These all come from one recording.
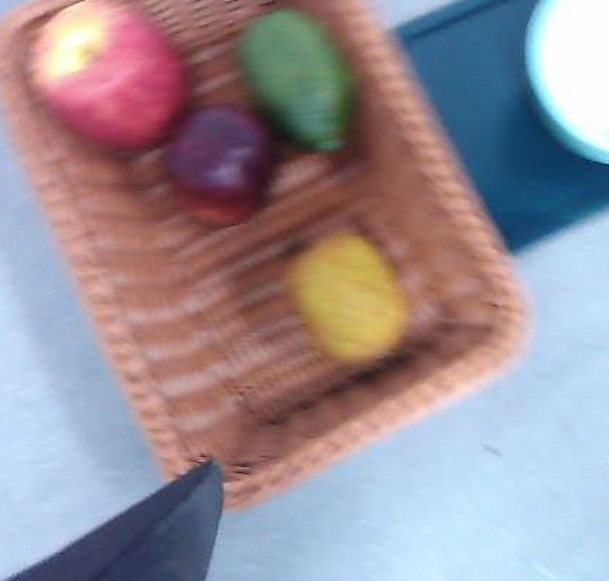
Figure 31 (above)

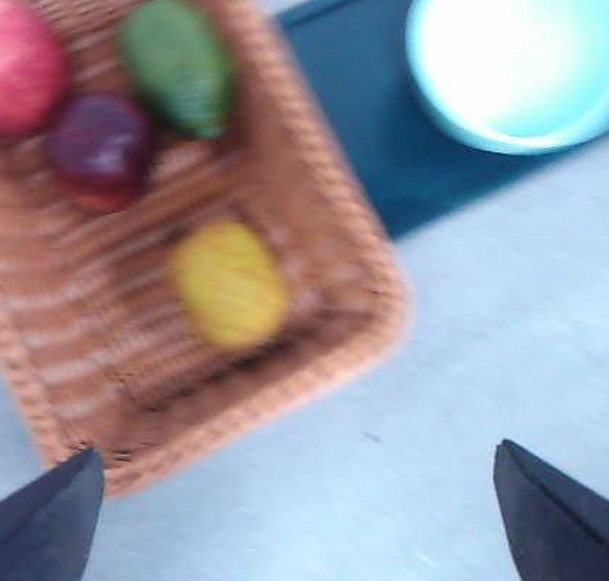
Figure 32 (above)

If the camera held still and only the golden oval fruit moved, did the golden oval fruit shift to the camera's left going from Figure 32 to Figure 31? no
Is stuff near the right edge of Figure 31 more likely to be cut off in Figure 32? no
